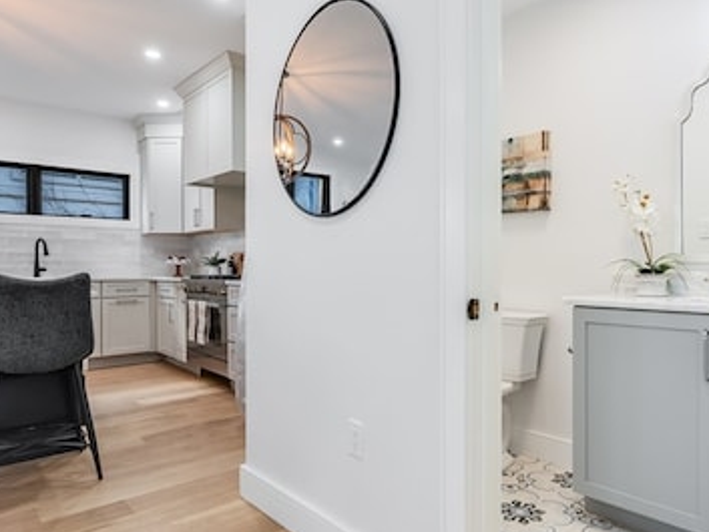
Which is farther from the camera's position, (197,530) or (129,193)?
(129,193)

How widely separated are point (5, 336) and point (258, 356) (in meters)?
1.14

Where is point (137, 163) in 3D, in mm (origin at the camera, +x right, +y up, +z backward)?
(-2330, 1122, -6002)

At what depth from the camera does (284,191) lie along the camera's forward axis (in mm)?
2108

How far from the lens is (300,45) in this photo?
6.48ft

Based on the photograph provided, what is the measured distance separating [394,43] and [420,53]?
5.1 inches

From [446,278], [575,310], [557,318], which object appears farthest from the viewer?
[557,318]

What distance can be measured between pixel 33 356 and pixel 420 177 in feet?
6.70

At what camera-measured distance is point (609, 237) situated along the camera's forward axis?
242 cm

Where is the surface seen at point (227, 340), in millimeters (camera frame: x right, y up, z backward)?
(-982, -587, -4313)

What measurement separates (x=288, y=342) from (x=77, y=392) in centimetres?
134

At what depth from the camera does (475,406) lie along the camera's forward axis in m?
1.38

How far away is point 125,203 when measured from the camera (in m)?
5.98

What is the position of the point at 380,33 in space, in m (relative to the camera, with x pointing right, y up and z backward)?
(0.09, 0.72, -1.63)

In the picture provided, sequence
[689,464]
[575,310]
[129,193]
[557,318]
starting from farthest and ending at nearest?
1. [129,193]
2. [557,318]
3. [575,310]
4. [689,464]

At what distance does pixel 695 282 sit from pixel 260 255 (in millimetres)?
1852

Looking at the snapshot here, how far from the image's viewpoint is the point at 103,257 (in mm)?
5790

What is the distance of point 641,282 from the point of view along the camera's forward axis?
216cm

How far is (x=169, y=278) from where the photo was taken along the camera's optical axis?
19.1 feet

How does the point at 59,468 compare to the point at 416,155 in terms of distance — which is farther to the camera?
the point at 59,468

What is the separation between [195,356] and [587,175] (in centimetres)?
369

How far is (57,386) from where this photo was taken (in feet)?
9.98
